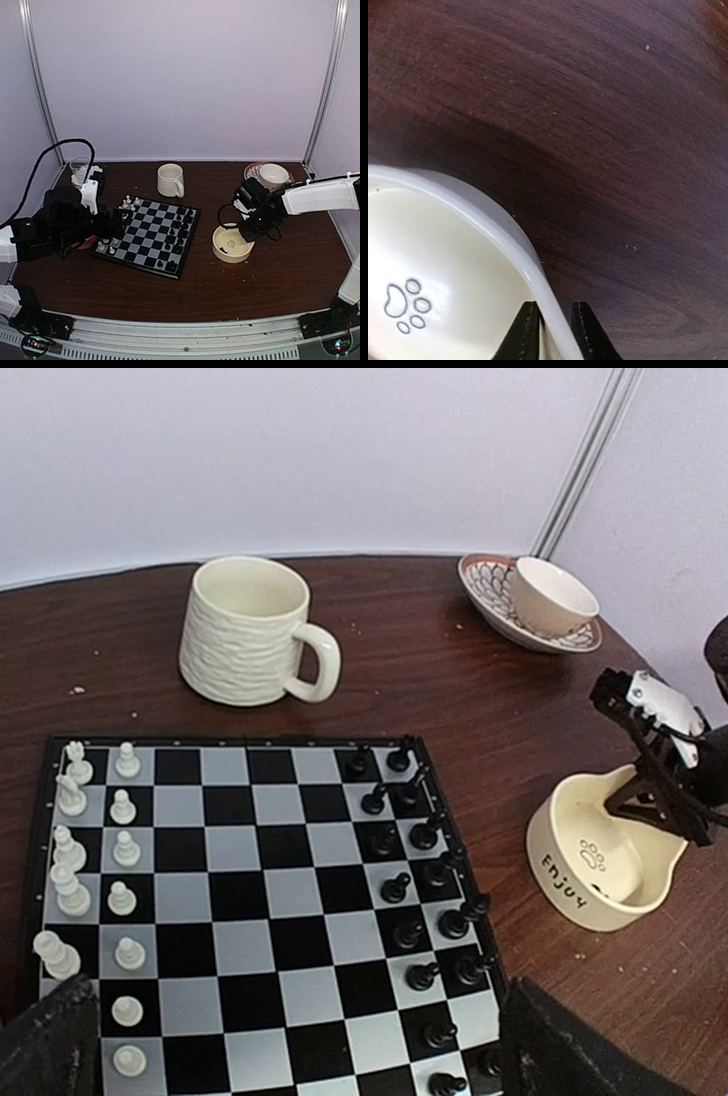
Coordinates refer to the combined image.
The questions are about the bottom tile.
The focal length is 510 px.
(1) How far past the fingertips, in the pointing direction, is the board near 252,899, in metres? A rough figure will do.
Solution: 0.16 metres
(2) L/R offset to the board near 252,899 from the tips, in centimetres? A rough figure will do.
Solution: left 3 centimetres
